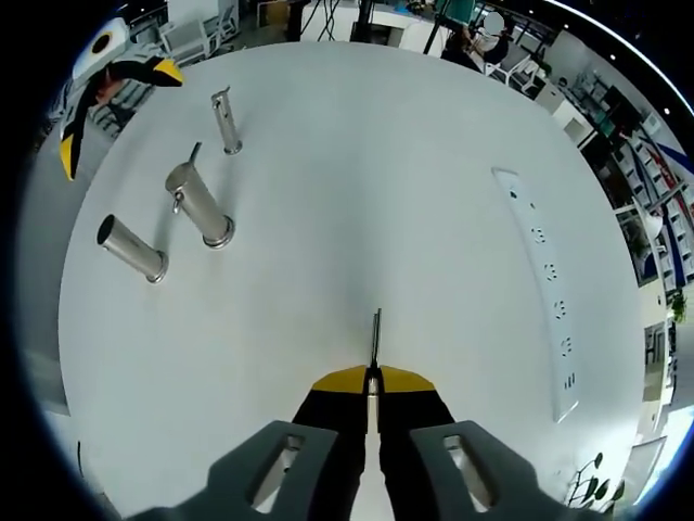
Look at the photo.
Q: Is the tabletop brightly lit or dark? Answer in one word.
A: Bright
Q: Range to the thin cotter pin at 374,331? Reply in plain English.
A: The camera is 5.5 in from the thin cotter pin at 374,331.
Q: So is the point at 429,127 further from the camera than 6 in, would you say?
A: Yes
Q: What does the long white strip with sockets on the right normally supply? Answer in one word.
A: Electricity
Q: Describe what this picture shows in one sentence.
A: A gripper with yellow-tipped black fingers holds a thin metal pin over a white table with three metal cylinders and a white power strip, while another gripper and an office-like room are visible beyond.
